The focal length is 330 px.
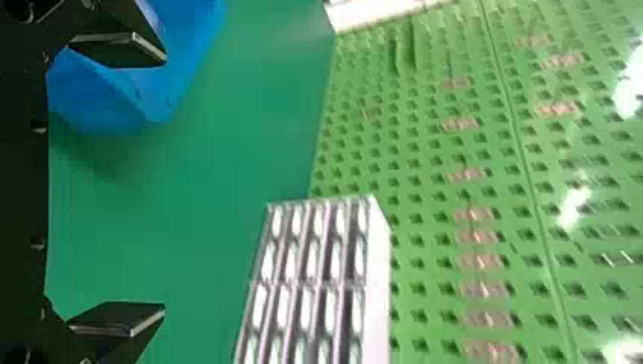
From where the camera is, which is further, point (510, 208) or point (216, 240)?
point (510, 208)

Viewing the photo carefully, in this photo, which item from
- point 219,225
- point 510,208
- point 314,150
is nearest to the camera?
point 219,225

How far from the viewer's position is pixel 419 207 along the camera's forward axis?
2.353 feet

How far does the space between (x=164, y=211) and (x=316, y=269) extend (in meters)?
0.255

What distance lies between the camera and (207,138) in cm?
53.4

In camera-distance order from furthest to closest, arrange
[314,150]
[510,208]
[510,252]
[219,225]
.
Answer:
[314,150] > [510,208] > [510,252] > [219,225]

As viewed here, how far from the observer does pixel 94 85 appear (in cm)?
28.8

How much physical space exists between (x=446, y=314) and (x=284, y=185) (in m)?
0.419

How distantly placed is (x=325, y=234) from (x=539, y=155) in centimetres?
48.0

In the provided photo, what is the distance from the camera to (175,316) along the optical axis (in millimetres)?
434

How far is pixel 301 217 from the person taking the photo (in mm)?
623

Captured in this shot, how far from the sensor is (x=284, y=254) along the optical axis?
0.594m

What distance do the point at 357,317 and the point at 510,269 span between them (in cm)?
30.3

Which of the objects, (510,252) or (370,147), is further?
(370,147)

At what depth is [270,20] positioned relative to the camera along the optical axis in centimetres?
77.7

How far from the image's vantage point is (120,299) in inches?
14.49

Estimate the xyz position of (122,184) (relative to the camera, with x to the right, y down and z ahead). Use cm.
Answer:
(-23.8, -0.1, 38.5)

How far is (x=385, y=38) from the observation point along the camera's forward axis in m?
1.109

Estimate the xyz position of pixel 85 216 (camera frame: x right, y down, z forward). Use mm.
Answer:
(-251, 33, 342)

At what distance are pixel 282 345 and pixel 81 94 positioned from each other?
1.385 feet

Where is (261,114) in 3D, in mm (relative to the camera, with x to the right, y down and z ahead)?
(-131, -150, 697)

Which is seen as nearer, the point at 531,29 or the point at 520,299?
the point at 520,299

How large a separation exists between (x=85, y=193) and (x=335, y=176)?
0.598m
